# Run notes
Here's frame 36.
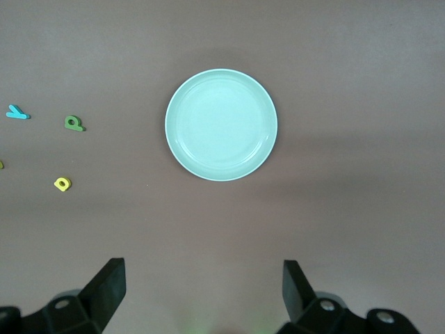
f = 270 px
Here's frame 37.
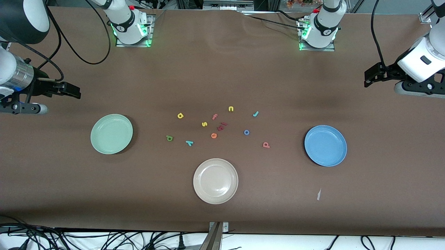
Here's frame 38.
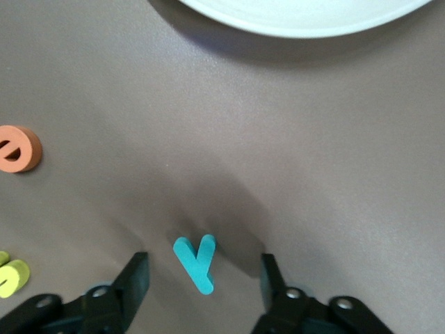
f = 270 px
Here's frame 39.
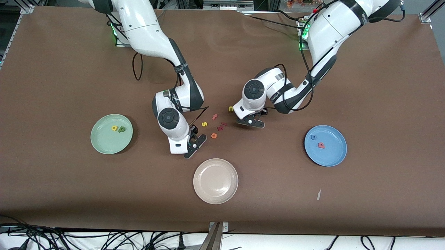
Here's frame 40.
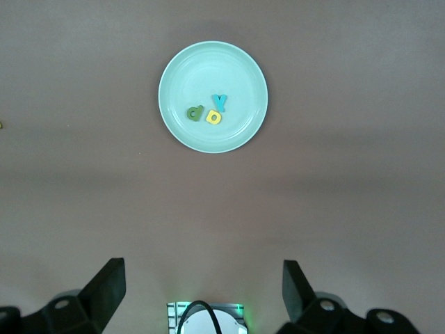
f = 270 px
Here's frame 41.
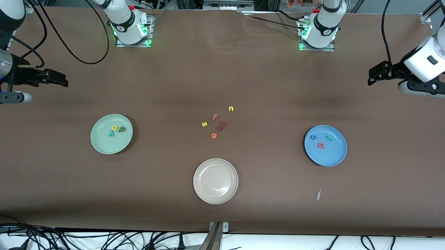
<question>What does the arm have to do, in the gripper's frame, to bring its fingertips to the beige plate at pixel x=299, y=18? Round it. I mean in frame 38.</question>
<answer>Right by 0.04 m, up by 0.13 m, back by 0.03 m.</answer>
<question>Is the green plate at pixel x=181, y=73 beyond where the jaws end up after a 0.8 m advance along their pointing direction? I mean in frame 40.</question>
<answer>No.</answer>
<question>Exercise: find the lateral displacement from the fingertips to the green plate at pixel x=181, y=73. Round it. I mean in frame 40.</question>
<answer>Left by 0.06 m.</answer>
